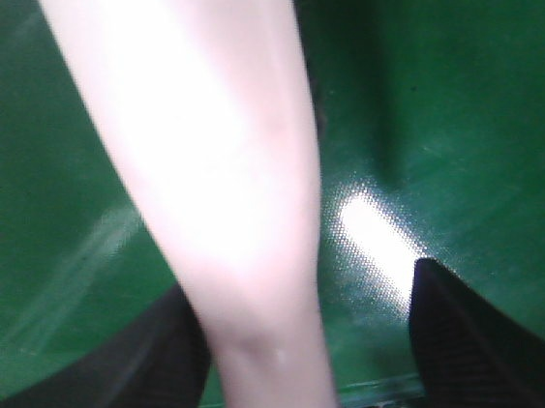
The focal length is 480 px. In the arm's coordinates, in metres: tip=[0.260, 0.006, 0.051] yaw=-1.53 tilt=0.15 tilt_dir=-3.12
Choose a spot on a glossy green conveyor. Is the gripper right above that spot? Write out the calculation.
Glossy green conveyor: at (466, 74)
Where the gripper would land: (310, 295)
Offset right in the image ≈ 0.043 m
Offset up in the image ≈ 0.044 m
Image right, in the arm's axes = (cos(yaw), sin(yaw)) = (cos(-1.53), sin(-1.53)) = (0.041, -0.999)
Image up, in the arm's axes = (-sin(yaw), cos(yaw)) = (0.999, 0.041)
Move = offset right × image right + offset up × image up = 0.043 × (0.041, -0.999) + 0.044 × (0.999, 0.041) = (0.046, -0.041) m
New position = tip + move = (0.260, 0.006) + (0.046, -0.041) = (0.306, -0.035) m
Distance to move = √(0.046² + (-0.041)²) = 0.062 m
Lined up (within 0.02 m)? 0.062 ≥ 0.02, so no
